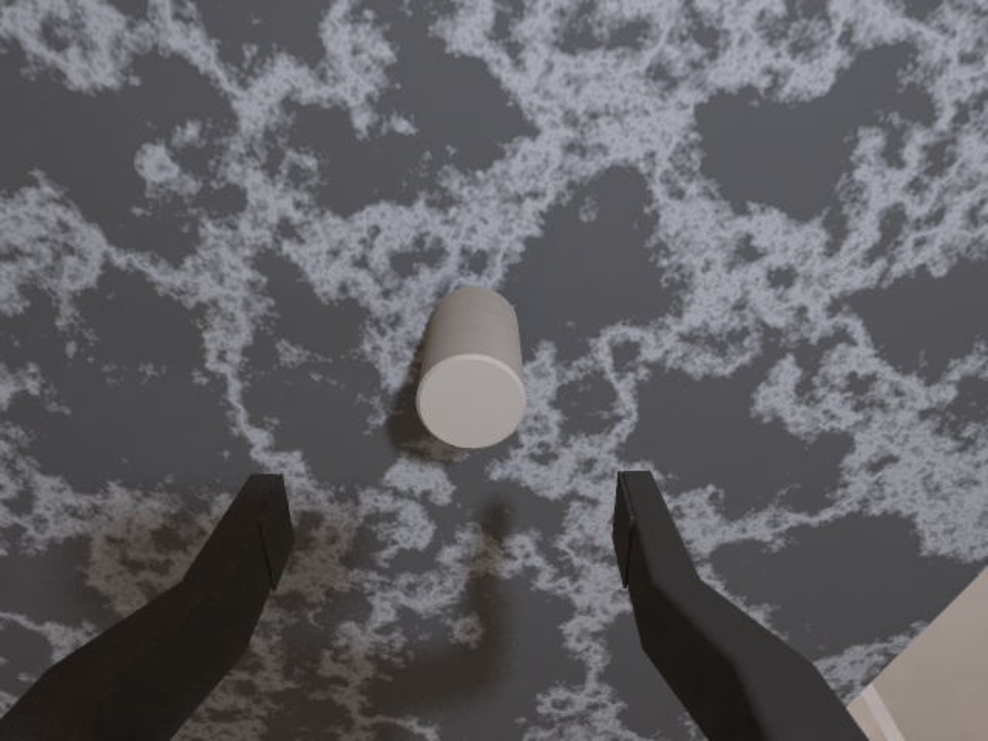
Could you work out the full three-part move from my fingertips to the cylinder at <471, 371>?
Answer:
Right by 0.3cm, up by 1.0cm, forward by 4.1cm.
how far up or down should you move the gripper, in its own frame, to line up on the point at <480, 734>?
Answer:
Down by 20.4cm.
right of the claw: the point at <906, 573>? (yes/no)
Answer:
Yes.
